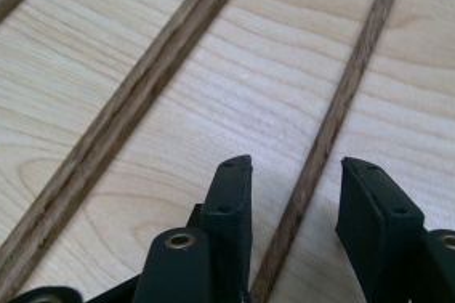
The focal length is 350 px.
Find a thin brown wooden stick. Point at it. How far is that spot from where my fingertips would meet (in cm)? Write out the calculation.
Where the fingertips would meet: pixel (296, 194), depth ≈ 11.2 cm
Thin brown wooden stick: pixel (5, 273), depth ≈ 11.2 cm
Forward = object depth − fingertip depth = 11.2 − 11.2 = 0.0 cm
Right of the fingertips ≈ -9.4 cm
Down from the fingertips ≈ 2.5 cm
Total distance = √(forward² + right² + down²) = √(0.0² + (-9.4)² + 2.5²) = 9.7 cm
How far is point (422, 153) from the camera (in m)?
0.122
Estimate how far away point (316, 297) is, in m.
0.106
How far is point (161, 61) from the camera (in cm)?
13.3
